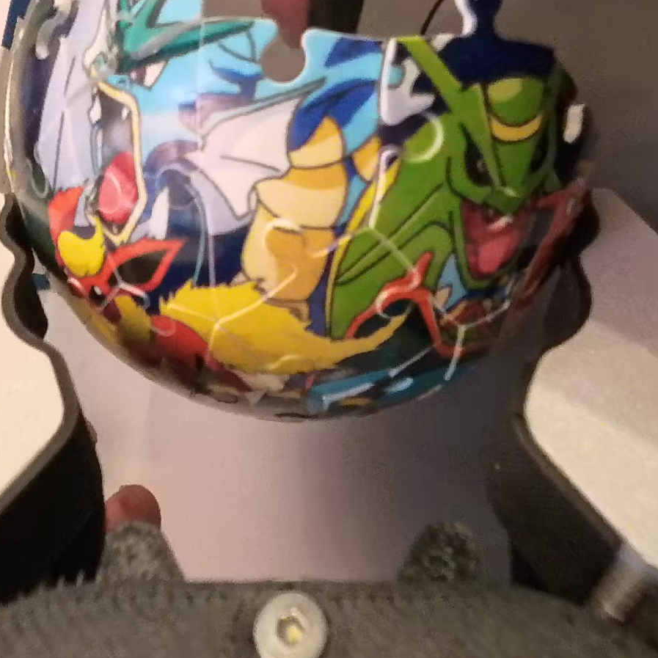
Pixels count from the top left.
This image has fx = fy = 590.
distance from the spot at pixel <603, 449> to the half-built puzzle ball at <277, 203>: 0.048 m
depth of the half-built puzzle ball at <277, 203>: 0.073 m
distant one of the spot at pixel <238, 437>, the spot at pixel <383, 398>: the spot at pixel <238, 437>
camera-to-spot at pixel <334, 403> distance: 0.099 m
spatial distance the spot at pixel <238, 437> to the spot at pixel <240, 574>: 0.043 m
